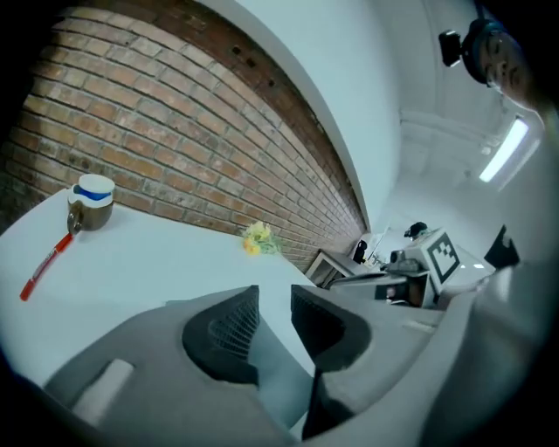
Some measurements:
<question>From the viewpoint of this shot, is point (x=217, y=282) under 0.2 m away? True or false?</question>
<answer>False.</answer>
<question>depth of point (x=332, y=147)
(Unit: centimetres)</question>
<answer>78.2 cm.</answer>
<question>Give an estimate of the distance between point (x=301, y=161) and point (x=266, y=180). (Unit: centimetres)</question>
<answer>24.3 cm.</answer>
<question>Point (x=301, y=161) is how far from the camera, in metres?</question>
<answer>0.689 m.</answer>
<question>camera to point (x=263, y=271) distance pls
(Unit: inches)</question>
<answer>15.2 in.</answer>
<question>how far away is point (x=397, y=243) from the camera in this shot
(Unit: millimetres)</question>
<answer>2890 mm.</answer>
